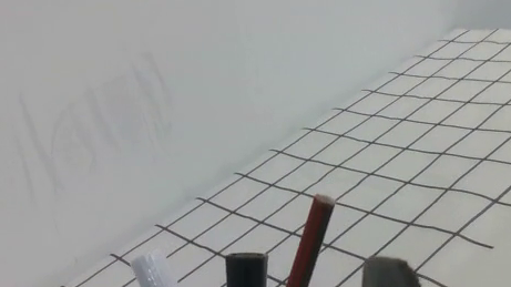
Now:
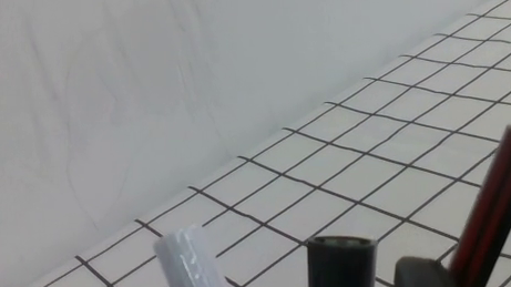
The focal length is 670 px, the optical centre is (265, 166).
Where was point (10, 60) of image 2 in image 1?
[7, 127]
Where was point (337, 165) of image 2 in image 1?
[277, 203]
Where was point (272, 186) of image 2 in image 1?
[224, 222]
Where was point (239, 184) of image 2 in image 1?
[198, 221]
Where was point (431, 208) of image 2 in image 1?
[348, 236]
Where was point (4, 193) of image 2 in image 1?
[2, 235]
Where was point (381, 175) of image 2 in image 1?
hidden
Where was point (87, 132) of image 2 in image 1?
[69, 182]
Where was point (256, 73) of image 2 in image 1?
[210, 128]
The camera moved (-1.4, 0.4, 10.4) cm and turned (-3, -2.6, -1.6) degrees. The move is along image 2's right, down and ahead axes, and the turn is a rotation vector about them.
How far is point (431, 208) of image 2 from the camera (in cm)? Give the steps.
In image 1: (348, 236)
Lens distortion: small
Corrected for the turn = (348, 236) rotated by (3, 2.6, 1.6) degrees = (377, 204)
Disparity in x = 377 − 431 = -54 px
Pixels from centre = 377 − 265 = 112 px
Depth = (focal length × move right − pixels from centre × move ahead) ÷ disparity = (670 × (-1.4) − 112 × 10.4) ÷ (-54) = (-938 − 1164.8) ÷ (-54) = -2102.8 ÷ (-54) = 38.9 cm
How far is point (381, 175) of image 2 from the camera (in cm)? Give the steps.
In image 1: hidden, so can't triangulate
Depth by eye ≈ 44.4 cm
